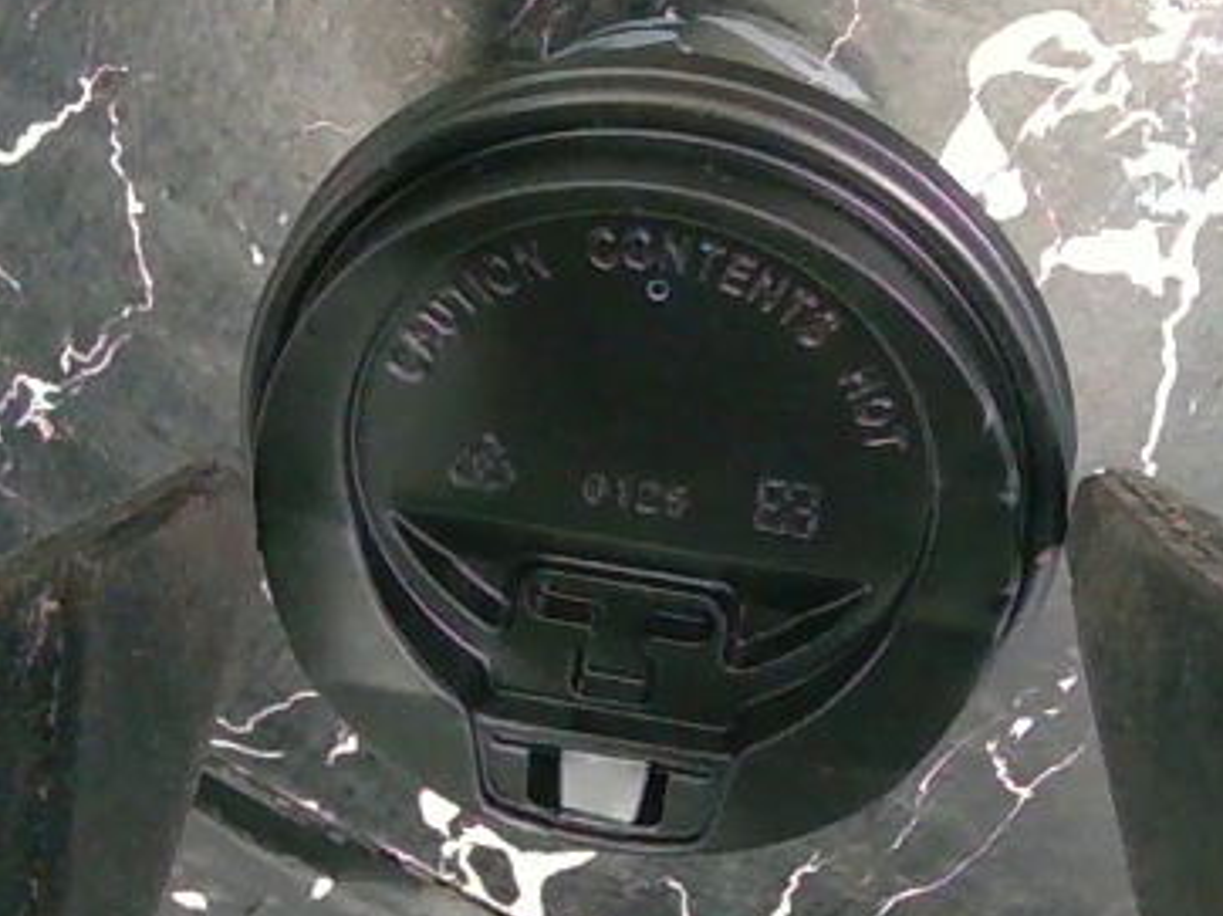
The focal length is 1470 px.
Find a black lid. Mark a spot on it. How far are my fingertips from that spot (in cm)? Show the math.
Where the fingertips would meet: pixel (651, 496), depth ≈ 14.9 cm
Black lid: pixel (660, 400), depth ≈ 14.2 cm
Forward = object depth − fingertip depth = 14.2 − 14.9 = -0.7 cm
Right of the fingertips ≈ 0.1 cm
Down from the fingertips ≈ -1.0 cm
Distance = √(forward² + right² + down²) = √((-0.7)² + 0.1² + (-1.0)²) = 1.2 cm
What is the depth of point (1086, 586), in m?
0.14
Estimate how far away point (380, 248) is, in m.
0.14
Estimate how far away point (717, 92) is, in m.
0.14
